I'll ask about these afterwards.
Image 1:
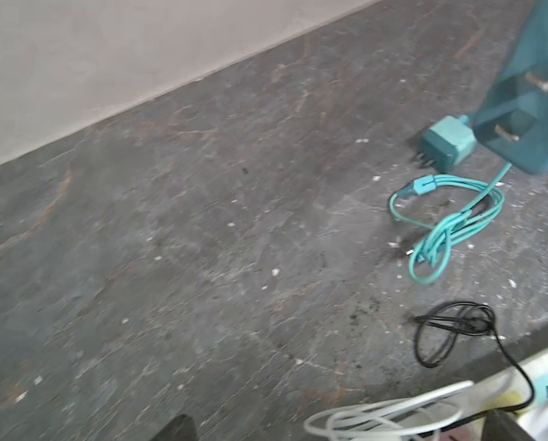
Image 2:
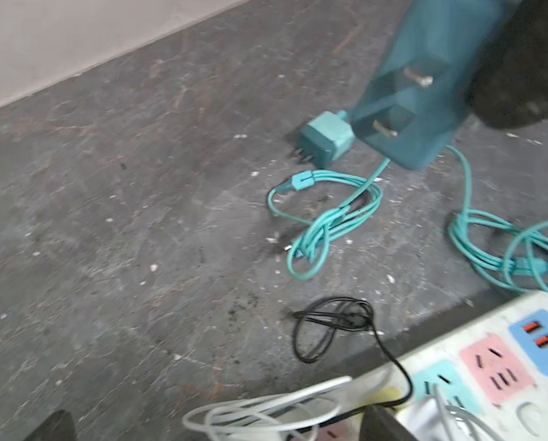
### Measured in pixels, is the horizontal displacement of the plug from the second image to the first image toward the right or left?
right

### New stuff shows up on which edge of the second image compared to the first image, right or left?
right

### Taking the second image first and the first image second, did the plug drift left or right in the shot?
right

